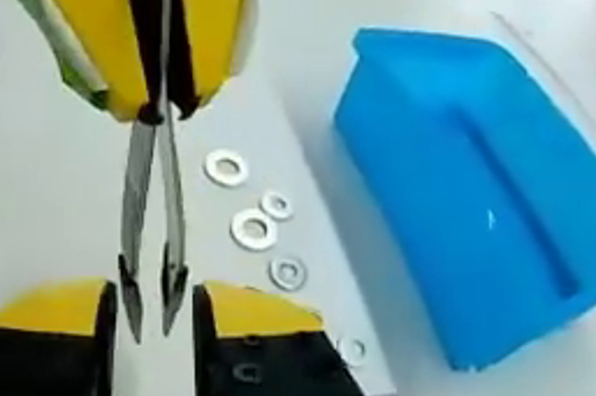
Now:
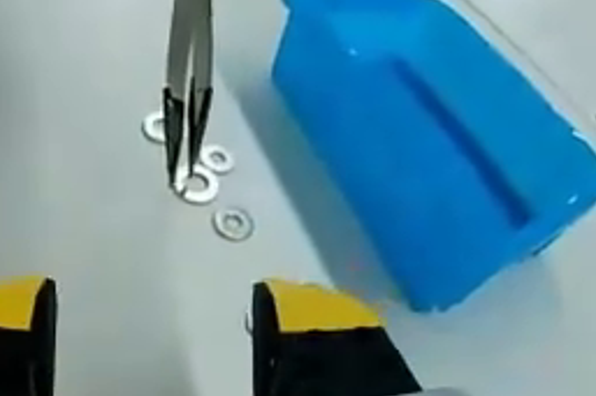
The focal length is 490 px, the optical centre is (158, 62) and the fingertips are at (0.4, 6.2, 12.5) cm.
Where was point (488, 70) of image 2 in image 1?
[544, 124]
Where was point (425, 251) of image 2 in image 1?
[470, 309]
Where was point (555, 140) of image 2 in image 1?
out of view
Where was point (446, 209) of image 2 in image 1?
[493, 267]
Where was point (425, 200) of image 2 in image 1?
[474, 257]
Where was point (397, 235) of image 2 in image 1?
[447, 294]
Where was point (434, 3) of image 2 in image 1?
[497, 51]
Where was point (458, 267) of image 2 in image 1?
[500, 327]
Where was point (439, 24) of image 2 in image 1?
[501, 74]
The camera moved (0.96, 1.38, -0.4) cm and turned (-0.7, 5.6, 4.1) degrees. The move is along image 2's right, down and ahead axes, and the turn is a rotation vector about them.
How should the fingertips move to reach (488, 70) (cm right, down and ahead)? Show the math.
In image 1: (544, 124)
Lens distortion: too large to triangulate
Depth by eye: about 23.3 cm
Right of the camera: about 18.8 cm
Down from the camera: about 0.4 cm
From the fingertips = (right, down, depth) - fingertips = (18.8, 0.4, 23.3) - (0.4, 6.2, 12.5) = (18.4, -5.8, 10.8) cm
Between the fingers? no
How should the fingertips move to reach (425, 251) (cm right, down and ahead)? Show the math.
In image 1: (470, 309)
Lens distortion: too large to triangulate
Depth by eye: about 15.2 cm
Right of the camera: about 9.9 cm
Down from the camera: about 7.0 cm
From the fingertips = (right, down, depth) - fingertips = (9.9, 7.0, 15.2) - (0.4, 6.2, 12.5) = (9.5, 0.8, 2.7) cm
Between the fingers? no
